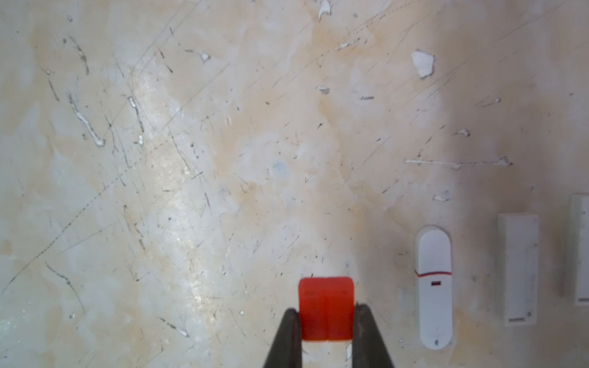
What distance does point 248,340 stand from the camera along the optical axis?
0.167 m

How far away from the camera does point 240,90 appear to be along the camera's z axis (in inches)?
5.73

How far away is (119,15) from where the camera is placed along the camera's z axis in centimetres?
14.2

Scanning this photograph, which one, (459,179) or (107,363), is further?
(107,363)

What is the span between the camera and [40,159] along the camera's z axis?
0.154 m

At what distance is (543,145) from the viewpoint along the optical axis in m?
0.145

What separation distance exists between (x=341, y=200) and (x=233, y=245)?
0.060 meters

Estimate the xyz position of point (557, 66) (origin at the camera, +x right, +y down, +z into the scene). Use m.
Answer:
(0.138, -0.057, 0.138)

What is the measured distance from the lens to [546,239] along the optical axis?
15.4cm

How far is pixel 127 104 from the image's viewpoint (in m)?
0.149

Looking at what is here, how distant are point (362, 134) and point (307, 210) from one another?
46 mm

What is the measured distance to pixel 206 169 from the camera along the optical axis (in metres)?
0.153

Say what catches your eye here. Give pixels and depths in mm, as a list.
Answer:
- red cover (325, 297): 93 mm
- white drives (435, 288): 152 mm

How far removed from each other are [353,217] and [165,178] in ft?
0.315

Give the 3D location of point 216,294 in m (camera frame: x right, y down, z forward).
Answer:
(-0.039, 0.052, 0.163)

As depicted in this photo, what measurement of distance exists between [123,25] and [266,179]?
95mm

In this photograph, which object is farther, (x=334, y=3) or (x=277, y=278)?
(x=277, y=278)

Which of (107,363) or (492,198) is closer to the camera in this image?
(492,198)
